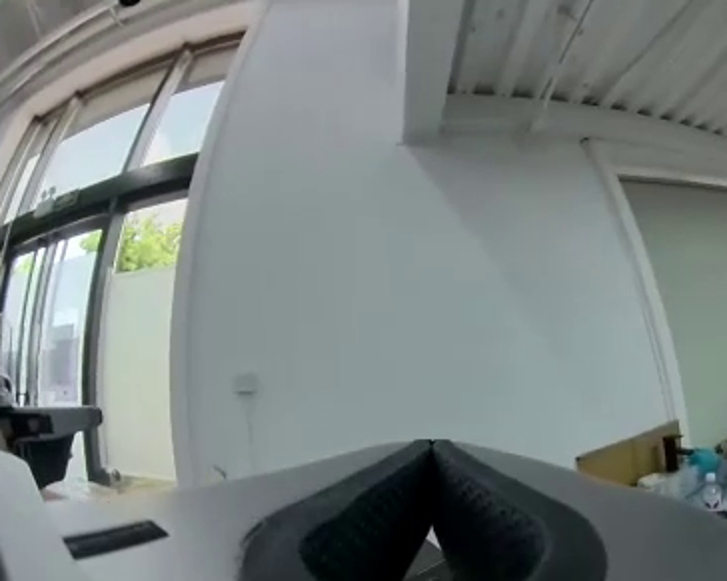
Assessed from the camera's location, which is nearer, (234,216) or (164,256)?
(234,216)

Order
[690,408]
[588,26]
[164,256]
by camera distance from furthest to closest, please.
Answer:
1. [164,256]
2. [690,408]
3. [588,26]

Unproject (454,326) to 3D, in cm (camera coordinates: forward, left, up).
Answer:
(123.5, -38.2, -15.5)

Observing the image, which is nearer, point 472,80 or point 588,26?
point 588,26

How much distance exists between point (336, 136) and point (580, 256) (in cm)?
145.9

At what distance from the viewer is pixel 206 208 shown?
155.8 centimetres

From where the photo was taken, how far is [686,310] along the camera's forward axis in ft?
4.13

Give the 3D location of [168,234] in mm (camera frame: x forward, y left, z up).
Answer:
(2014, 1372, 380)

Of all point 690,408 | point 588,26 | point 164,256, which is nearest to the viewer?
point 588,26

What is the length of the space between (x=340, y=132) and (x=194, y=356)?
1.35 meters

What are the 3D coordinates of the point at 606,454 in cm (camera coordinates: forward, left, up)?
(96.6, -104.0, -75.1)

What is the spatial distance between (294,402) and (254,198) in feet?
3.31

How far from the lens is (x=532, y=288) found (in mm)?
1249

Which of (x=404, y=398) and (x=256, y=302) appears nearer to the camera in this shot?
(x=404, y=398)

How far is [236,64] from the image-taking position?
1.94 metres

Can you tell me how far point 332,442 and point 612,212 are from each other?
74.27 inches

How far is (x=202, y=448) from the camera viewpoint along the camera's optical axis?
47.71 inches

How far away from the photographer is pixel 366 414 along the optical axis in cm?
117.4

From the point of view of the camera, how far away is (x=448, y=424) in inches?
44.15

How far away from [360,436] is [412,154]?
1.38 meters

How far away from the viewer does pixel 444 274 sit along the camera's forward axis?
4.288 feet

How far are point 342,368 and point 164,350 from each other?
1018mm

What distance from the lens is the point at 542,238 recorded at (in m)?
1.32
